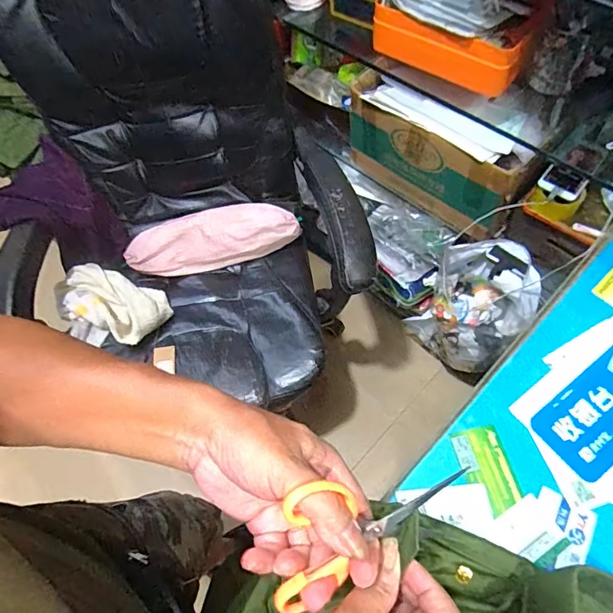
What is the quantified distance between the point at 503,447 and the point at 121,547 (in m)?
0.413

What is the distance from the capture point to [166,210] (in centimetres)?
110.0

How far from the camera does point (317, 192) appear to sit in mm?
896

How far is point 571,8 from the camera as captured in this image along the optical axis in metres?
0.729

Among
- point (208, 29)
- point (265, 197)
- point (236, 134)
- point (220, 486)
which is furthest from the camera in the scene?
point (265, 197)

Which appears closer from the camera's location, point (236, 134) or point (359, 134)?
point (236, 134)

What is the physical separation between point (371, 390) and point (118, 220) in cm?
87.0

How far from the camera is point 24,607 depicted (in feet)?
0.799

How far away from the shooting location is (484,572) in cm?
40.6

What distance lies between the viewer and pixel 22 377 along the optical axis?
306 mm

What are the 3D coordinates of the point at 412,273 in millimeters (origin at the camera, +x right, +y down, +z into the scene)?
(296, -92, 1250)

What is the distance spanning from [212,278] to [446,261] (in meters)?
0.568

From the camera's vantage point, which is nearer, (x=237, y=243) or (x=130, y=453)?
(x=130, y=453)

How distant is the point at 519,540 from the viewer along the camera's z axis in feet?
1.424

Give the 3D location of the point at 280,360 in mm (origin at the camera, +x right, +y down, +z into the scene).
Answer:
(-55, 117, 962)

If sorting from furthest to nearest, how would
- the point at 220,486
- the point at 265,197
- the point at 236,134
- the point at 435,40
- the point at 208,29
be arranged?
the point at 265,197 > the point at 236,134 > the point at 435,40 > the point at 208,29 > the point at 220,486

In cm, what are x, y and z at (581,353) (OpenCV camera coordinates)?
(31.8, 5.4, 51.7)

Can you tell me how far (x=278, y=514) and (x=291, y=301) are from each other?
29.48 inches

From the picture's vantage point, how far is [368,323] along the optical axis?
1.462m

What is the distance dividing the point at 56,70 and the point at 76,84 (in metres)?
0.038

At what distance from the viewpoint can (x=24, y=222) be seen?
94.2 centimetres

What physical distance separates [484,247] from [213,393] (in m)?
0.896

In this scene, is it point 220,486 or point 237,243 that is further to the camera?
point 237,243
